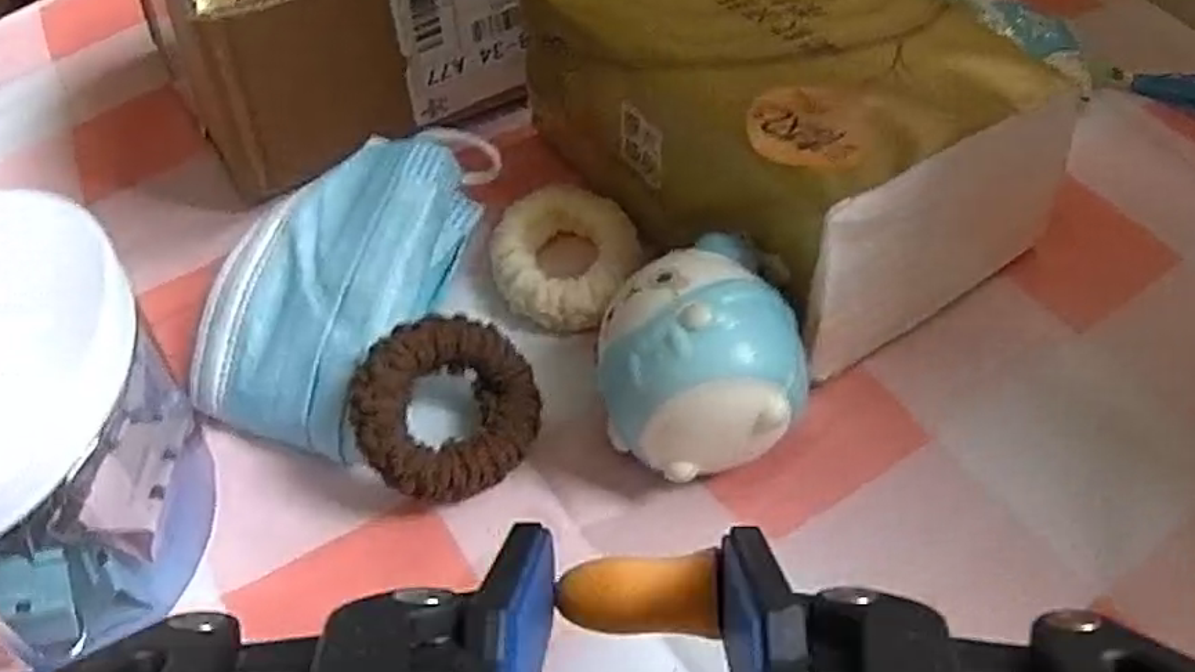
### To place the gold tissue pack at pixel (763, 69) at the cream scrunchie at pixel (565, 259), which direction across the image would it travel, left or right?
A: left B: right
A: left

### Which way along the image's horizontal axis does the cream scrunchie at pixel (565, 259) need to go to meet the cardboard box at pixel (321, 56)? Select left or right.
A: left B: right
A: left

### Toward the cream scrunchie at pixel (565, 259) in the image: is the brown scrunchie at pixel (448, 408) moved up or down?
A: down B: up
B: up

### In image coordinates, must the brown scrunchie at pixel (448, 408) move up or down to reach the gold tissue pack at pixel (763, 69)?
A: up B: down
A: up

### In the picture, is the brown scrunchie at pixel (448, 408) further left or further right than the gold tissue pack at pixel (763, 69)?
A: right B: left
B: left

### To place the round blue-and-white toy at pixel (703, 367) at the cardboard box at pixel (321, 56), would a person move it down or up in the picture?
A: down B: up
B: up

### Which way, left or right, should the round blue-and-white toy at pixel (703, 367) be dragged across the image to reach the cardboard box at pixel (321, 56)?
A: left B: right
A: left

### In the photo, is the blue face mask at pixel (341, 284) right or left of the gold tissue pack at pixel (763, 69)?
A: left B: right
A: left

